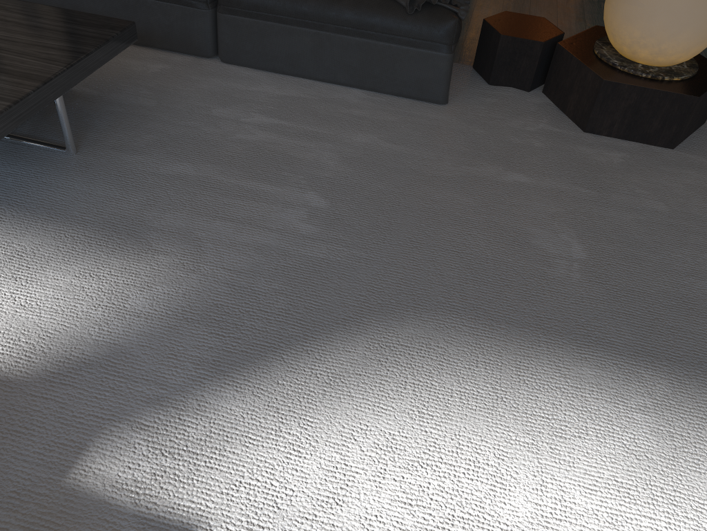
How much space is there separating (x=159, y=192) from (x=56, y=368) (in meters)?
0.72

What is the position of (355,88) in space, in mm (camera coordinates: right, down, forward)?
(10, -764, 2652)

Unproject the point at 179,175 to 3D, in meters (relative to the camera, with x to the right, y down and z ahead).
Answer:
(-0.58, -0.30, 2.06)

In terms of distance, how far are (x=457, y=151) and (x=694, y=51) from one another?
1001mm

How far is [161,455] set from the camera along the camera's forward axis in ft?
4.26

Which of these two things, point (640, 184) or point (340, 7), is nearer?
point (640, 184)

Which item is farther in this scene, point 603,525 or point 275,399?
point 275,399

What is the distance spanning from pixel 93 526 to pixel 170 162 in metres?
1.27

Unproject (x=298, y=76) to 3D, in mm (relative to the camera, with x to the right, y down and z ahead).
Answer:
(-240, -825, 2674)

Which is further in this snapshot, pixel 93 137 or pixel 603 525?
pixel 93 137

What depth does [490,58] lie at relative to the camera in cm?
275

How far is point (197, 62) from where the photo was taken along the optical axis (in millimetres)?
2716

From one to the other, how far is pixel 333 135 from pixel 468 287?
893 mm

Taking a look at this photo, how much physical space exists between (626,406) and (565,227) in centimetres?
71

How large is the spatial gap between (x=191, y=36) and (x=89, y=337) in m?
1.67

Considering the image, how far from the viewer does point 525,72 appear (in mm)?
2715

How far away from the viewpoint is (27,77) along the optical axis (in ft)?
6.00

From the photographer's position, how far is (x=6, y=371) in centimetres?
142

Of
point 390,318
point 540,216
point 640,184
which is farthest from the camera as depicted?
point 640,184

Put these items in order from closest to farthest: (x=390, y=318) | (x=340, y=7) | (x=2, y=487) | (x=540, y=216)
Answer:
(x=2, y=487) → (x=390, y=318) → (x=540, y=216) → (x=340, y=7)

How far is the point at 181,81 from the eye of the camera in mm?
2571

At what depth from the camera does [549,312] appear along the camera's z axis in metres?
1.72

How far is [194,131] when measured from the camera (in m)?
2.27
